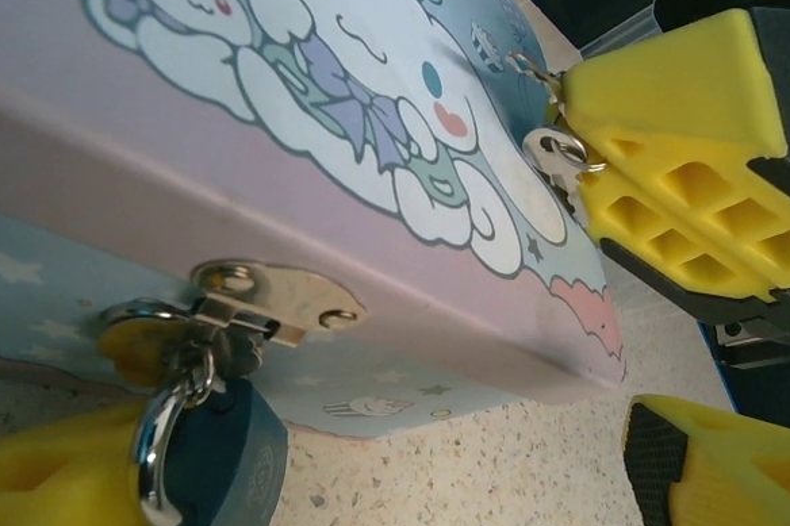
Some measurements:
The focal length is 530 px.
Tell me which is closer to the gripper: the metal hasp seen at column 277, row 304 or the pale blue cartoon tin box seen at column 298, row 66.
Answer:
metal hasp
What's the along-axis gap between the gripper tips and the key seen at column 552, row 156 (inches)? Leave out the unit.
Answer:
1.6
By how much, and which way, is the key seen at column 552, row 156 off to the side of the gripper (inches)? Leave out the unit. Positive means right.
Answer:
+1.2
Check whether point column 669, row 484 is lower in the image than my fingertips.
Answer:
yes
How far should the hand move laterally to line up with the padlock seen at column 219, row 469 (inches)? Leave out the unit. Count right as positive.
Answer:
-1.1
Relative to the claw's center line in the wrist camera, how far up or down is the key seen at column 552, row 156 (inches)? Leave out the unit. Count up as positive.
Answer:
+1.4
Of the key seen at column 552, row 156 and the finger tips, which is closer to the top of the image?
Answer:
the key seen at column 552, row 156
